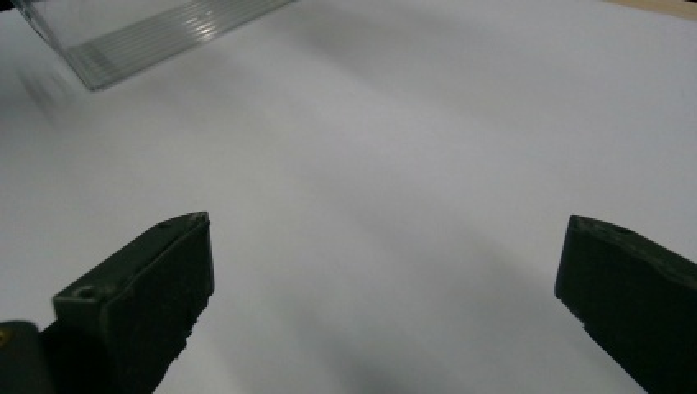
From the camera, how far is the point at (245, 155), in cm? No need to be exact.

Approximately 22 centimetres.

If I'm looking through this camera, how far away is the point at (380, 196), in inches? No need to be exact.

Approximately 8 inches.

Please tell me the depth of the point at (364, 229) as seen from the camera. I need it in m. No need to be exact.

Approximately 0.18 metres.

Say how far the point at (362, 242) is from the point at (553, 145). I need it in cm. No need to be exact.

Approximately 13 centimetres.

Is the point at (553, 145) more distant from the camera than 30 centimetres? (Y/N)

N.

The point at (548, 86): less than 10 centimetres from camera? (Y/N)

N.

